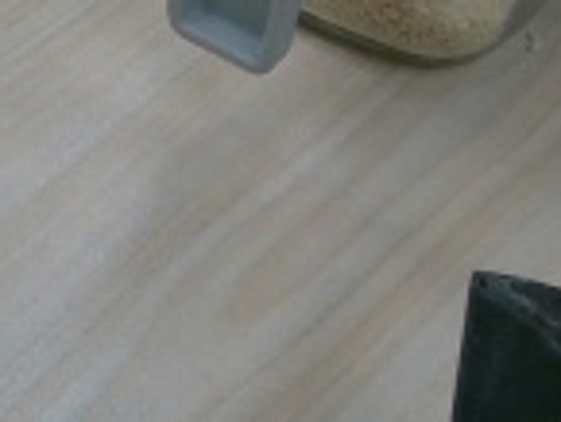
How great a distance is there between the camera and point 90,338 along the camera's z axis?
137 mm

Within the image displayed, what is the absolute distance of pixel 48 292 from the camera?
0.140 meters

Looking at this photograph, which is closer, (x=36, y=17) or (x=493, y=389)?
(x=493, y=389)

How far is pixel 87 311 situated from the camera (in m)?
0.139

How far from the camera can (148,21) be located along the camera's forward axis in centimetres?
18.1

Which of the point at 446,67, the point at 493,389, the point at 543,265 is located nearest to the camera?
the point at 493,389

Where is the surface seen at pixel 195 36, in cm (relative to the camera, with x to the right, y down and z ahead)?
(-1.5, -3.0, 14.5)

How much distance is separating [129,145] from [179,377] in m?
0.049

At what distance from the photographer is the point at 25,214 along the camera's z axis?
148 mm

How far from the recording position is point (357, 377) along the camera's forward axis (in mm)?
142

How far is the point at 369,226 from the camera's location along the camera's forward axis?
159 mm

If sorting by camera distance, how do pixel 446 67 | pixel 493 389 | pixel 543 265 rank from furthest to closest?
pixel 446 67 > pixel 543 265 > pixel 493 389

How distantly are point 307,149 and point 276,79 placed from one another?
0.019 metres

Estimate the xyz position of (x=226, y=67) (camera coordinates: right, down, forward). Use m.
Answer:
(-0.012, -0.029, 0.177)

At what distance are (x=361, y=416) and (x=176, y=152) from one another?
2.36 inches

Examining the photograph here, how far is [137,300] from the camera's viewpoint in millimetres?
142

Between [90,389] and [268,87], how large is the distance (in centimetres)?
7.5

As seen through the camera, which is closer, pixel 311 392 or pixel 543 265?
pixel 311 392

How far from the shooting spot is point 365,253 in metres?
0.156

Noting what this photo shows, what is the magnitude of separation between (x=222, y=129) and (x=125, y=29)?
33mm

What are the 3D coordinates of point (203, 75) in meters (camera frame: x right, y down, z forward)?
(-0.016, -0.028, 0.174)
